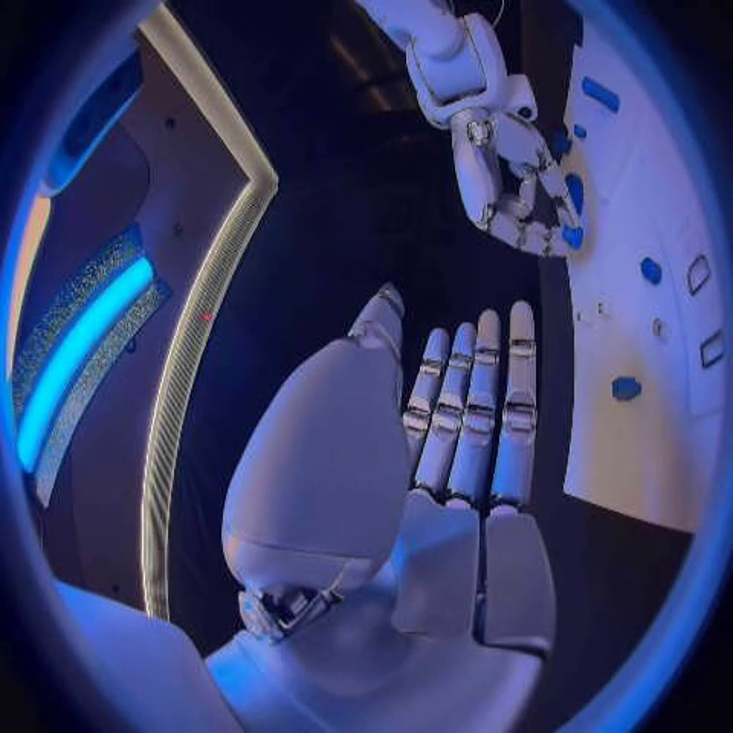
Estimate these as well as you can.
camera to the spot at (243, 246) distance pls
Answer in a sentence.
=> The scene depth at the spot at (243, 246) is 49.6 inches.
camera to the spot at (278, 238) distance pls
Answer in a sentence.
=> The scene depth at the spot at (278, 238) is 44.9 inches.
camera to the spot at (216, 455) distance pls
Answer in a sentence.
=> The scene depth at the spot at (216, 455) is 35.9 inches.
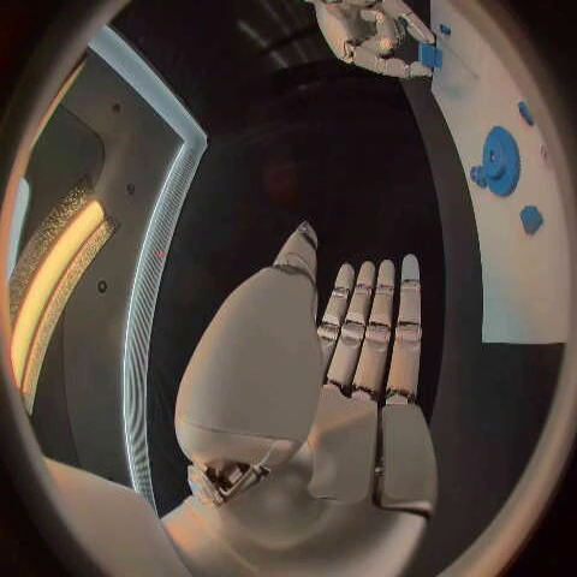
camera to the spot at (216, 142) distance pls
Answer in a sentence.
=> The scene depth at the spot at (216, 142) is 47.8 inches.
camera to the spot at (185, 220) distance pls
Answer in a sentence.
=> The scene depth at the spot at (185, 220) is 44.5 inches.
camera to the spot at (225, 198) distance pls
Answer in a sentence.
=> The scene depth at the spot at (225, 198) is 37.9 inches.
